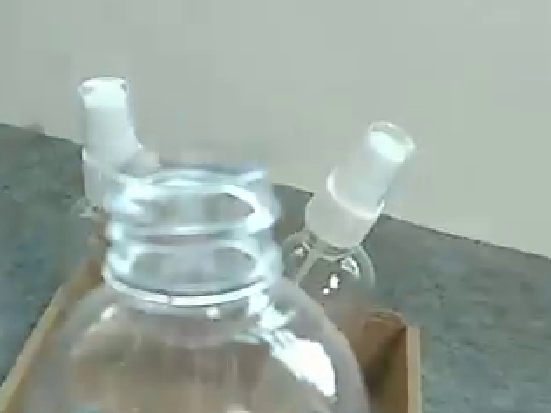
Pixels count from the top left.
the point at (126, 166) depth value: 27 cm
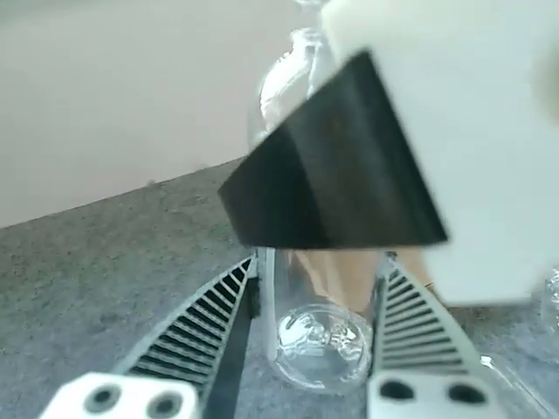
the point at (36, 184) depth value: 46 cm
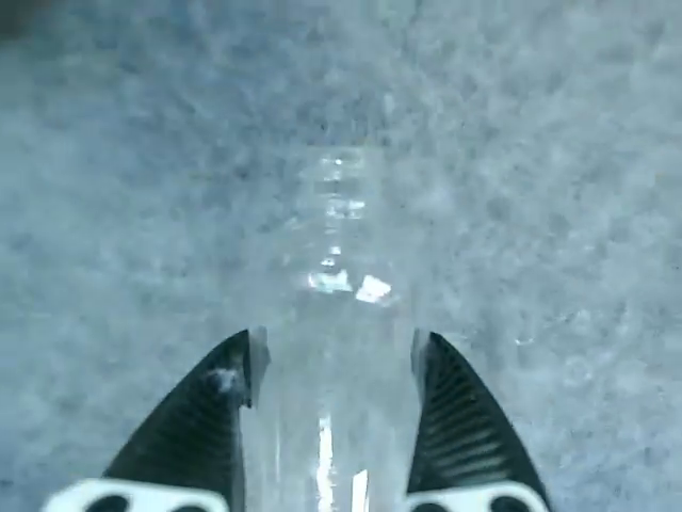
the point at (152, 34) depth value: 13 cm
